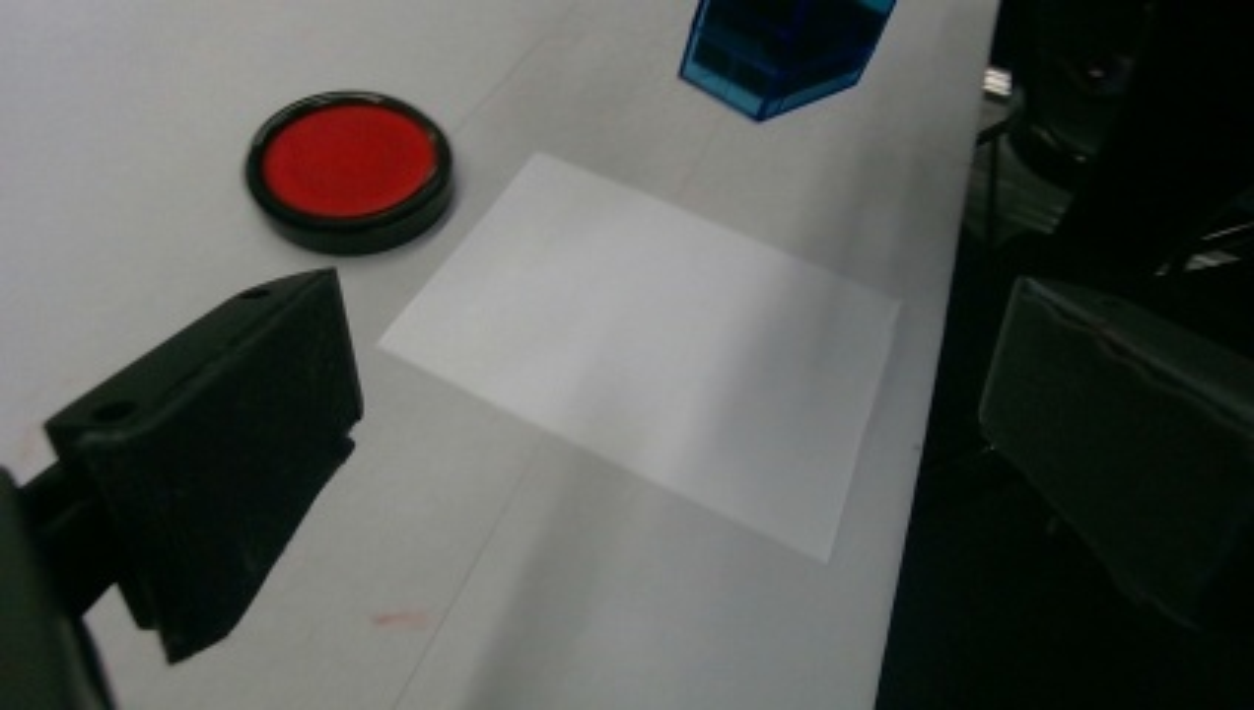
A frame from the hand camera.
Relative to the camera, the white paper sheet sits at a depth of 21.0 cm.
